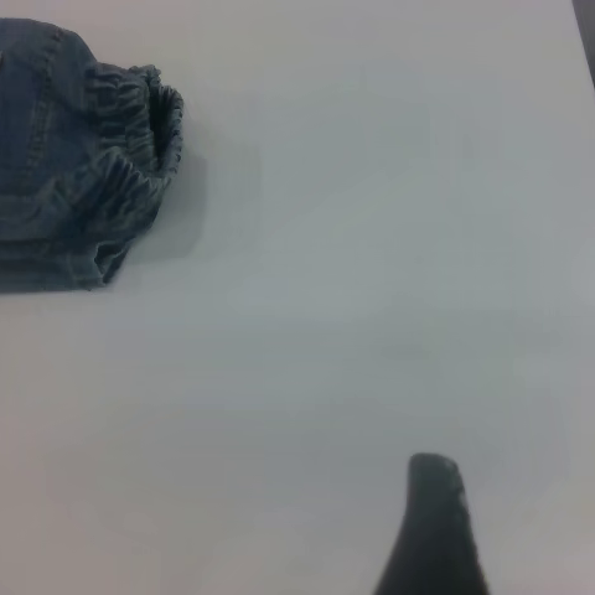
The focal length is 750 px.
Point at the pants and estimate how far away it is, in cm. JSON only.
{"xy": [35, 161], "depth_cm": 51.6}
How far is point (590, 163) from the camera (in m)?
0.56
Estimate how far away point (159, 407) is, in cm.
45.2
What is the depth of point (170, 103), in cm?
49.9
